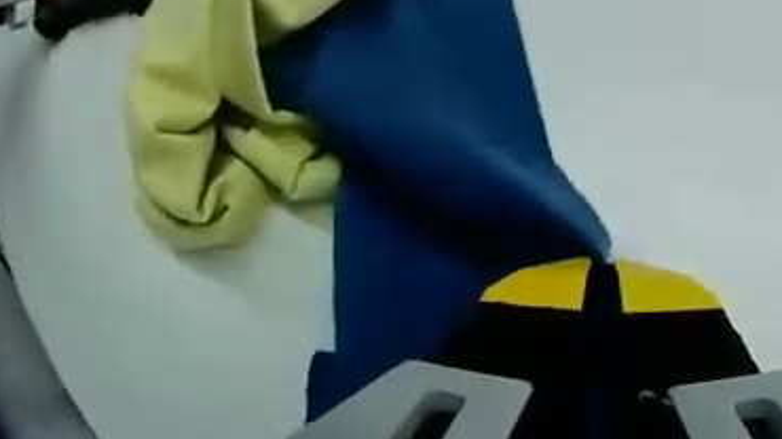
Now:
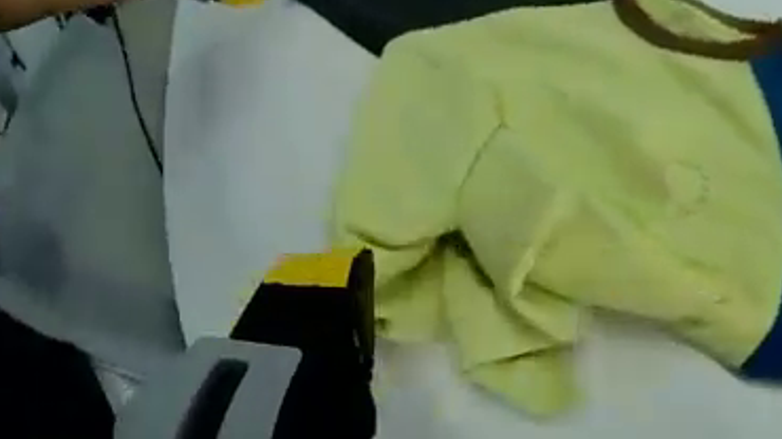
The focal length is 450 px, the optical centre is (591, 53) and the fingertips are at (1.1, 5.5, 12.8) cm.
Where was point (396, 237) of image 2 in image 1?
[190, 120]
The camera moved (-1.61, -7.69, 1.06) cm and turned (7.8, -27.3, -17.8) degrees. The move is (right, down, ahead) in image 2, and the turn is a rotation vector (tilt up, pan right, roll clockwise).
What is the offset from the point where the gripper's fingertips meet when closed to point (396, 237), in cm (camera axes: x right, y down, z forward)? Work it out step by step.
In image 1: (190, 120)
Lens distortion: too large to triangulate
Depth ≈ 17.1 cm
Right of the camera ≈ -8.5 cm
Down from the camera ≈ 8.0 cm
Offset = (right, down, depth) - fingertips = (-8.5, 8.0, 17.1) - (1.1, 5.5, 12.8) = (-9.6, 2.5, 4.3) cm
Between the fingers? no
